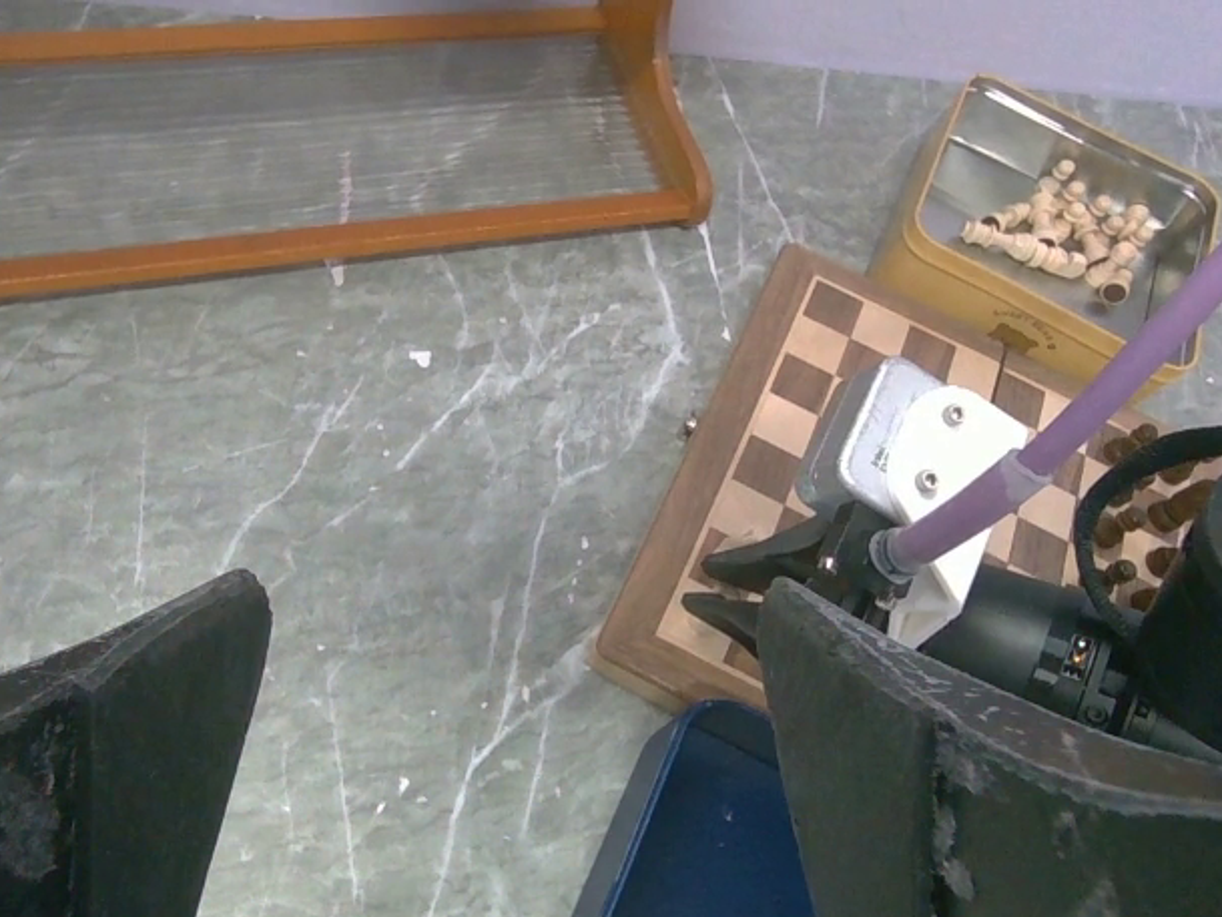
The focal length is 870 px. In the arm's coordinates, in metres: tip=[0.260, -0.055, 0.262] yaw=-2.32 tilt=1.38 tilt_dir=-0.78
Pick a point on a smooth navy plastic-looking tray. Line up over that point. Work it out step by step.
Smooth navy plastic-looking tray: pixel (693, 897)
Going straight down, the gripper lands at: (430, 804)
Error right in the picture ≈ 0.114 m
Error up in the picture ≈ -0.035 m
Picture right, in the arm's axes = (cos(yaw), sin(yaw)) = (cos(-2.32), sin(-2.32)) = (-0.681, -0.732)
Picture up, in the arm's axes = (-sin(yaw), cos(yaw)) = (0.732, -0.681)
Move = error right × picture right + error up × picture up = 0.114 × (-0.681, -0.732) + (-0.035) × (0.732, -0.681) = (-0.103, -0.060) m
Goal = tip + move = (0.260, -0.055) + (-0.103, -0.060) = (0.157, -0.115) m
Distance to move = √((-0.103)² + (-0.060)²) = 0.119 m
Already lined up (within 0.02 m)? 0.119 ≥ 0.02, so no
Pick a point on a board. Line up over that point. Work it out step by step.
Board: pixel (827, 322)
Going straight down, the gripper lands at: (430, 804)
Error right in the picture ≈ 0.206 m
Error up in the picture ≈ 0.266 m
Picture right, in the arm's axes = (cos(yaw), sin(yaw)) = (cos(-2.32), sin(-2.32)) = (-0.681, -0.732)
Picture up, in the arm's axes = (-sin(yaw), cos(yaw)) = (0.732, -0.681)
Move = error right × picture right + error up × picture up = 0.206 × (-0.681, -0.732) + 0.266 × (0.732, -0.681) = (0.054, -0.332) m
Goal = tip + move = (0.260, -0.055) + (0.054, -0.332) = (0.314, -0.387) m
Distance to move = √(0.054² + (-0.332)²) = 0.336 m
Already lined up (within 0.02 m)? 0.336 ≥ 0.02, so no
